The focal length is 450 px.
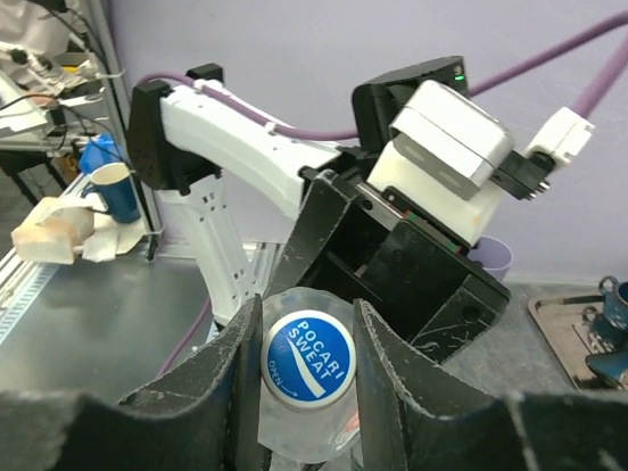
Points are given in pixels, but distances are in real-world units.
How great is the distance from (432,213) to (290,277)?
0.246 feet

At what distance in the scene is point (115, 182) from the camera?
905 millimetres

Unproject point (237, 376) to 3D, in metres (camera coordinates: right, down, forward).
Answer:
(-0.015, 0.028, 0.086)

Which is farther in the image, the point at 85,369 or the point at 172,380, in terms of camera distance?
the point at 85,369

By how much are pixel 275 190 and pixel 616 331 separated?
69.6 centimetres

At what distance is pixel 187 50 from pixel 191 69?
0.290 meters

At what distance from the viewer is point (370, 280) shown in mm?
229

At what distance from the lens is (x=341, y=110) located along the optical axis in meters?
0.739

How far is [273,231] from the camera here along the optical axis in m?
0.915

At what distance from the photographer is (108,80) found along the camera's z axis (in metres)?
0.707

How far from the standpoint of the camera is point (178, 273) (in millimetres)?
861

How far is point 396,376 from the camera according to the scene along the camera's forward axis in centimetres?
8.3

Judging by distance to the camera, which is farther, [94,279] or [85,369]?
[94,279]

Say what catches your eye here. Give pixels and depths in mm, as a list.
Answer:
- blue-and-white cap (310, 358): 113 mm

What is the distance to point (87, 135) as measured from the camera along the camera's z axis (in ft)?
3.867

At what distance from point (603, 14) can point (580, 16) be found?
0.030 meters

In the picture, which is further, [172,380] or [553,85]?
[553,85]

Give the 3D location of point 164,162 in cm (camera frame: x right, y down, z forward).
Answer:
(-15.3, -7.5, 45.9)
